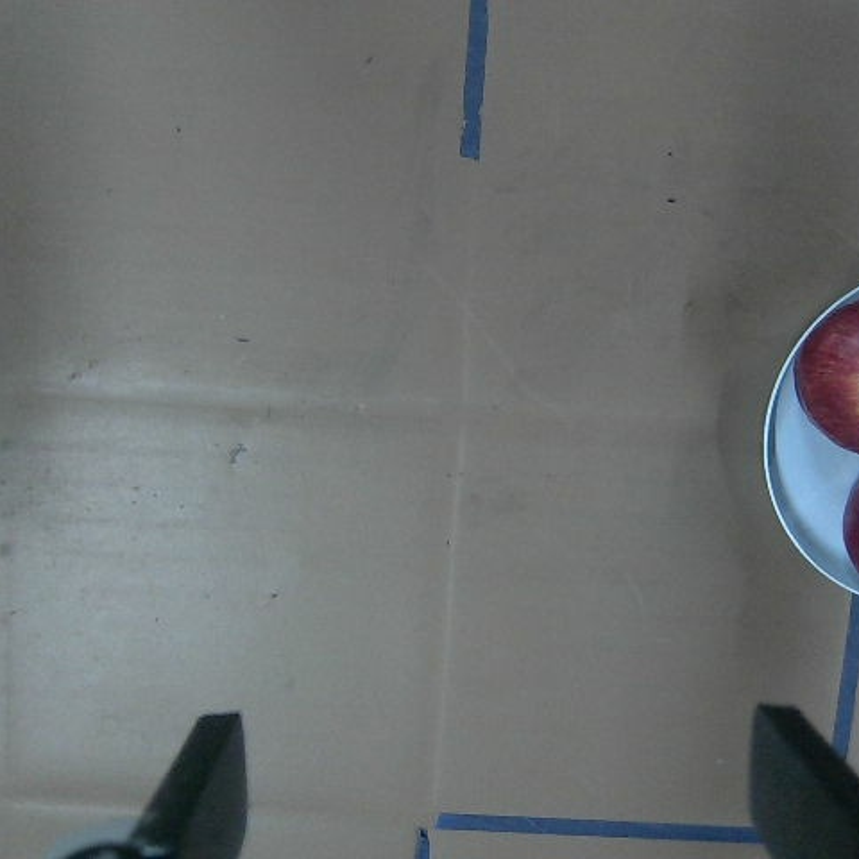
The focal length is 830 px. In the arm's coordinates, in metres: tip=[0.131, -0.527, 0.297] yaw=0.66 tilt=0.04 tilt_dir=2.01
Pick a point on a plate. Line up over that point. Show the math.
Plate: pixel (800, 494)
Spot straight below the gripper: (451, 505)
Gap right in the image ≈ 0.193 m
Gap up in the image ≈ 0.002 m
Image right, in the arm's axes = (cos(yaw), sin(yaw)) = (cos(0.66), sin(0.66)) = (0.790, 0.613)
Image up, in the arm's axes = (-sin(yaw), cos(yaw)) = (-0.613, 0.790)
Move = gap right × image right + gap up × image up = 0.193 × (0.790, 0.613) + 0.002 × (-0.613, 0.790) = (0.151, 0.120) m
New position = tip + move = (0.131, -0.527) + (0.151, 0.120) = (0.282, -0.407) m
Distance to move = √(0.151² + 0.120²) = 0.193 m
Lined up before moving (within 0.02 m)? 0.193 ≥ 0.02, so no
